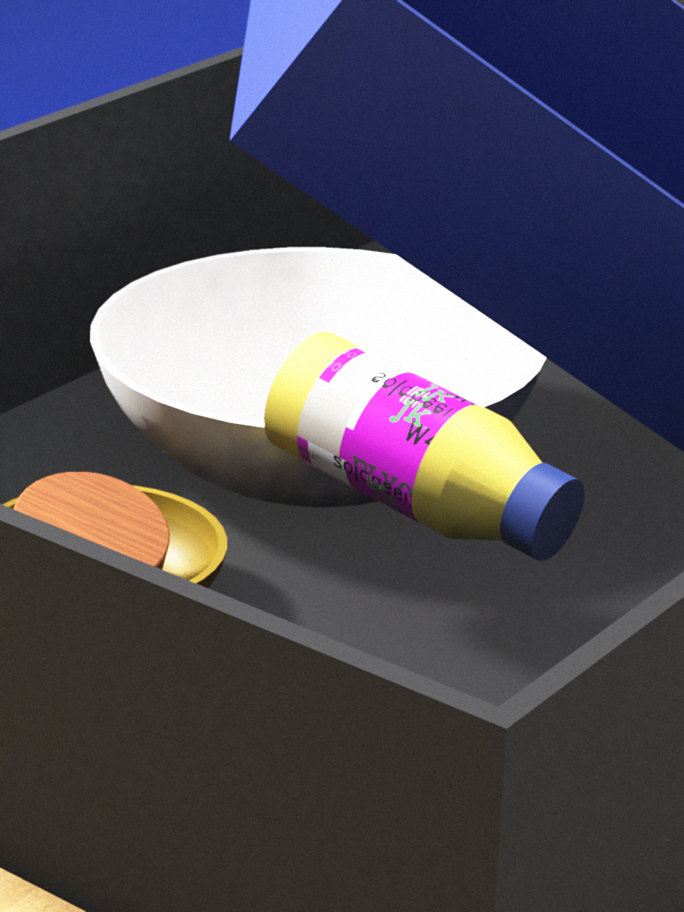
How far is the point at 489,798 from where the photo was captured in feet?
2.085

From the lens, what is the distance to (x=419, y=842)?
65.6 centimetres

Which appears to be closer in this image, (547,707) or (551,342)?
(547,707)

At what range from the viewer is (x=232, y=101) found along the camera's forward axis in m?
1.113

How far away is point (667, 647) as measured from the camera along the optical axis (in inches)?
27.05

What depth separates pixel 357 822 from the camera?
2.190 ft

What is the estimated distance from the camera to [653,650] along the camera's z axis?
0.680 metres

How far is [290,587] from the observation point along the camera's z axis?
3.032 ft

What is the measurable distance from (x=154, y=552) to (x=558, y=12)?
291 millimetres

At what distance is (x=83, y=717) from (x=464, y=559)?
10.12 inches

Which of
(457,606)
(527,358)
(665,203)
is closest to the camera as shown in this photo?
(665,203)

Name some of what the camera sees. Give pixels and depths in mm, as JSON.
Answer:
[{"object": "bottle", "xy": [418, 448], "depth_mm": 847}]

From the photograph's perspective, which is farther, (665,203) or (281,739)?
(665,203)

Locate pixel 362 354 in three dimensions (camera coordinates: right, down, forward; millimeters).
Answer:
(7, -35, 877)

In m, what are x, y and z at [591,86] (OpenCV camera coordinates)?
(0.101, -0.149, 1.033)

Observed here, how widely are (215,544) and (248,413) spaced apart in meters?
0.145

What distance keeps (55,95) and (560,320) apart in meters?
3.077

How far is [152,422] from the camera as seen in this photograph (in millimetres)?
945
